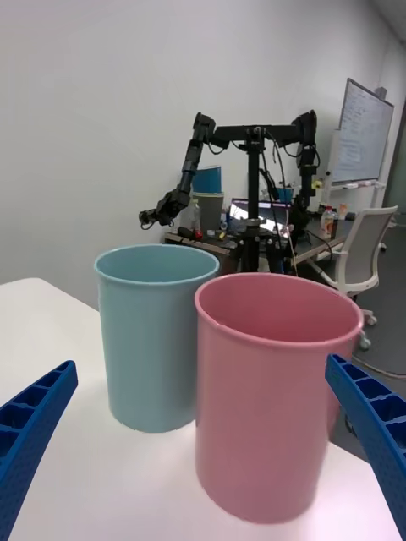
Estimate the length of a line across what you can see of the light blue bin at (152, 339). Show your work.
Real size ≈ 26.7 cm
Opposite edges: (157, 244), (157, 432)
Size in pixels = 432 - 244 = 188 px
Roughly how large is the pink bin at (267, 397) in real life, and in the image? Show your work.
Real size ≈ 26.5 cm
Opposite edges: (223, 508), (288, 276)
Size in pixels = √((288 - 223)² + (508 - 276)²) = 241 px
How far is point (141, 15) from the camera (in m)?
1.565
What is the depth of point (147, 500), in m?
0.359
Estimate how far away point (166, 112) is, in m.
1.821
